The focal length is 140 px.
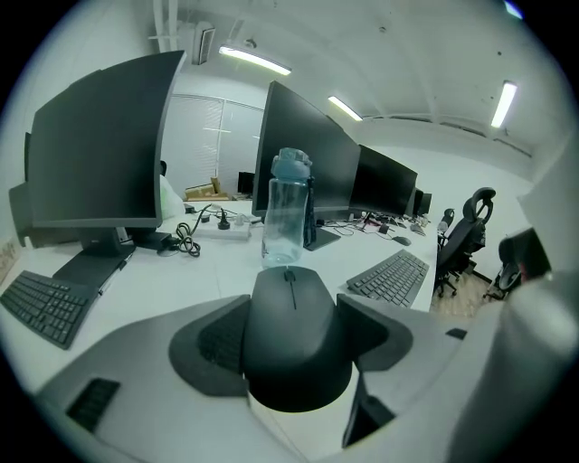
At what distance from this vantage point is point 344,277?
1.051 feet

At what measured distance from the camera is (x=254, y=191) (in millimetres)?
302

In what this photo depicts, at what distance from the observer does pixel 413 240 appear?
73.0 cm

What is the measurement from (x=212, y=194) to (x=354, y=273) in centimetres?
235.5

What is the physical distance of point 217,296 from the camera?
0.694 ft

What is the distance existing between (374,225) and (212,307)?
1.06 m

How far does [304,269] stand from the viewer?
0.370ft

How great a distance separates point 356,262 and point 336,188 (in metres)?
0.31

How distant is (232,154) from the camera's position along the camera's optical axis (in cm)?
220.8

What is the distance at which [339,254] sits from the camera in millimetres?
435

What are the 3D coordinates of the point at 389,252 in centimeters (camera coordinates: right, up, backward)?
(40.3, -9.6, -49.6)

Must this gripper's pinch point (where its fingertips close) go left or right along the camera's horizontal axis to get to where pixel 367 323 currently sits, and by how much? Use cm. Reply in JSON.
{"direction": "right", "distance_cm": 3.1}

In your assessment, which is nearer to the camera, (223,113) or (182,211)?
(182,211)

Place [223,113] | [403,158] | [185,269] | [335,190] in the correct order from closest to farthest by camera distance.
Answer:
[185,269]
[335,190]
[223,113]
[403,158]

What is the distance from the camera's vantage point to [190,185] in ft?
6.53

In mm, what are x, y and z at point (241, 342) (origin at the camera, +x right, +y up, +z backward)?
(-32, -71, -69)

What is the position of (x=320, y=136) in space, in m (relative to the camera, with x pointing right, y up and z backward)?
(0.085, 0.286, -0.364)

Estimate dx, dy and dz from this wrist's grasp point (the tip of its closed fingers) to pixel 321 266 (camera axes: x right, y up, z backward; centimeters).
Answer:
(7.0, -4.5, -24.6)

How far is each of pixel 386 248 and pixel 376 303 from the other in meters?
0.60

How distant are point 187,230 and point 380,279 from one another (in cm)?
52.8

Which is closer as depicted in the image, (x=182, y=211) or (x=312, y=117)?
(x=312, y=117)

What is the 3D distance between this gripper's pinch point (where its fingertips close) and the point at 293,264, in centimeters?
17.3

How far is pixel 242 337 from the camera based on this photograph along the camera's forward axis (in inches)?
2.80

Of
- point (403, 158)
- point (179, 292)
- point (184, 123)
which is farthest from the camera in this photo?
point (403, 158)

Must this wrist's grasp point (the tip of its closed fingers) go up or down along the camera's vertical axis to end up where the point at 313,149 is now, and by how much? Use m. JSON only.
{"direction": "up", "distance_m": 0.289}

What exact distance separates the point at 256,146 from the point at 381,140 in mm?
3495

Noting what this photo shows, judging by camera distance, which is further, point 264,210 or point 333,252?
point 333,252
